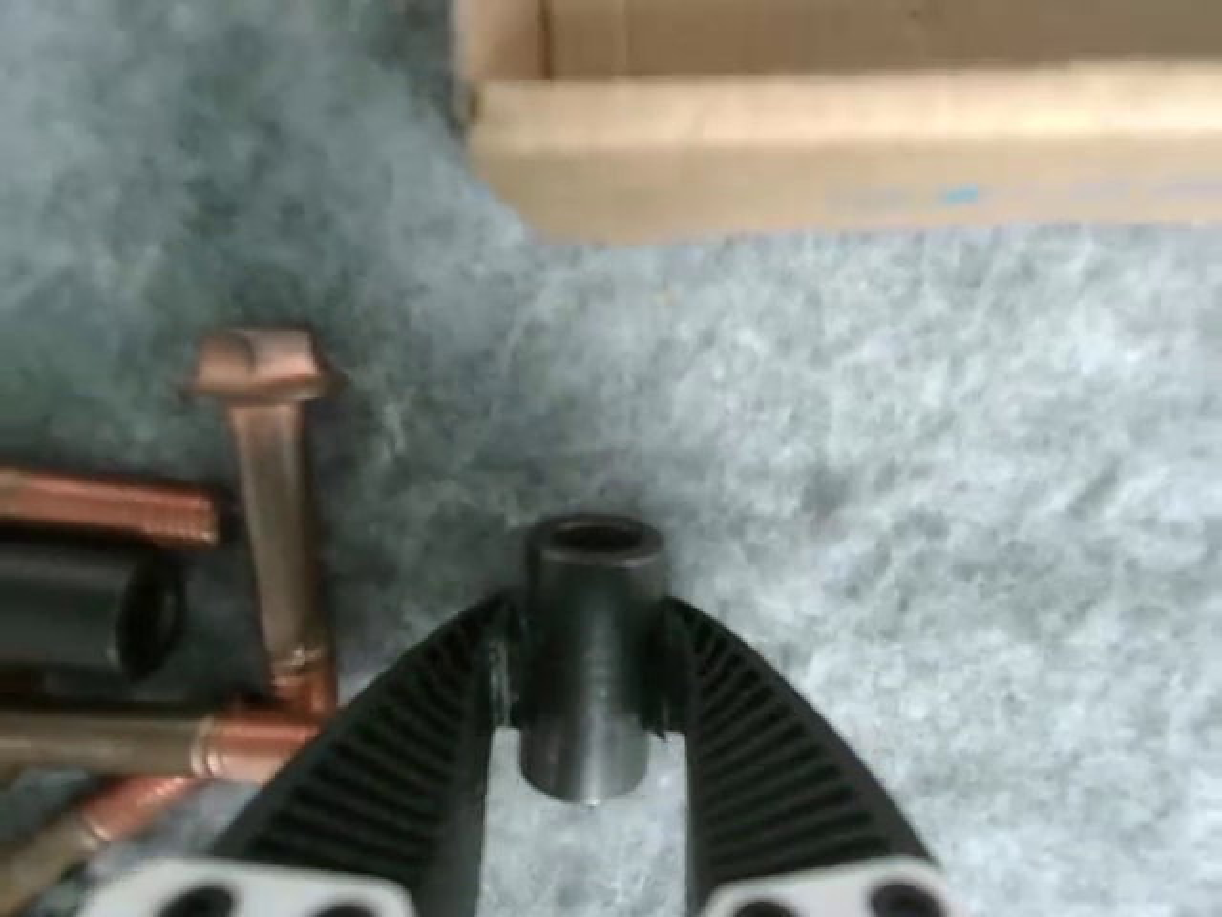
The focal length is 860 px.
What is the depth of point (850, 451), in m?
0.120
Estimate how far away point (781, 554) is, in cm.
12.2
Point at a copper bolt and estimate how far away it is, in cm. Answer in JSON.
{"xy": [264, 371], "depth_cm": 10.9}
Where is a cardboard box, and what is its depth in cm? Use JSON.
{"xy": [631, 119], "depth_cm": 6.6}
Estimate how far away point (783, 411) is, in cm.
12.0
